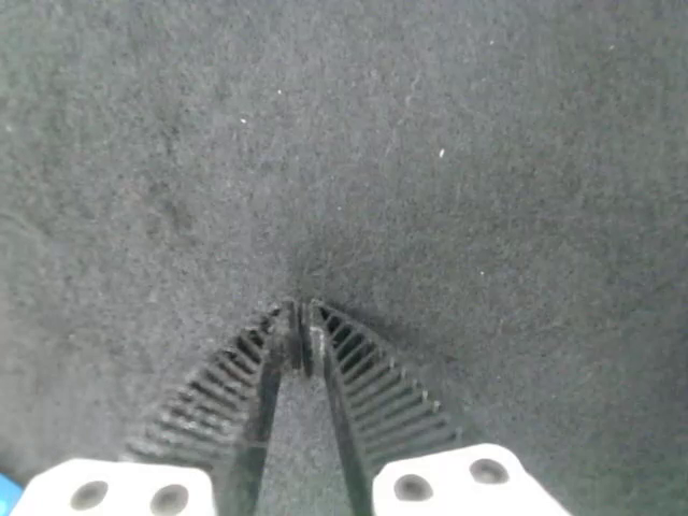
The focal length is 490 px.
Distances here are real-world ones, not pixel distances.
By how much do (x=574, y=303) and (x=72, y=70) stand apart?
0.135 m

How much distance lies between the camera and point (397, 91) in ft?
0.381

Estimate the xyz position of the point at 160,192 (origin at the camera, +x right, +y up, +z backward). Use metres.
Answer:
(-0.044, 0.015, -0.122)

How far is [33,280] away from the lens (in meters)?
0.126

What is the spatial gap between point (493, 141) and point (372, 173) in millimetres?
30

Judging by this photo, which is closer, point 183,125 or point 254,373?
point 254,373

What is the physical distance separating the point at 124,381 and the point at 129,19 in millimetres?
90

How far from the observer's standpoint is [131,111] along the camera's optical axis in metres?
0.120

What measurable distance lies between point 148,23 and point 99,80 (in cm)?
1.8

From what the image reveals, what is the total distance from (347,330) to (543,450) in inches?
2.44

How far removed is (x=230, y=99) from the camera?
11.8 centimetres

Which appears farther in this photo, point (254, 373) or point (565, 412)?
point (565, 412)

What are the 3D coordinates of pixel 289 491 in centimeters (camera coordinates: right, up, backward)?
(-1.3, -6.4, -13.0)

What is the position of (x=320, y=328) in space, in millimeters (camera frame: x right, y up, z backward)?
(-4, -18, -111)

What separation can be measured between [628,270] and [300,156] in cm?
8.4

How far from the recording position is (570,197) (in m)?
0.117

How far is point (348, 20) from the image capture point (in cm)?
11.5

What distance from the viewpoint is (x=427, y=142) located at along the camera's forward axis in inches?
4.62

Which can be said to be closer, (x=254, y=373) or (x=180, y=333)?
(x=254, y=373)

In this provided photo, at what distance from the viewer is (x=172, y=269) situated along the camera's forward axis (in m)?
0.124

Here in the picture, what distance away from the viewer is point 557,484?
0.414 ft
